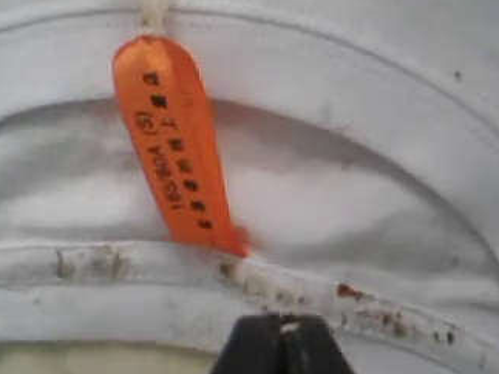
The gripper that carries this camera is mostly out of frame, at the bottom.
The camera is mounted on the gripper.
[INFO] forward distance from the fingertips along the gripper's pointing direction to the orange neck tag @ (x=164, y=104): 4.0 centimeters
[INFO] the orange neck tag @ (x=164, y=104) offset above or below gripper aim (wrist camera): up 3.3 centimeters
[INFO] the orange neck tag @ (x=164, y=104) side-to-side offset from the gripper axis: left 2.3 centimeters
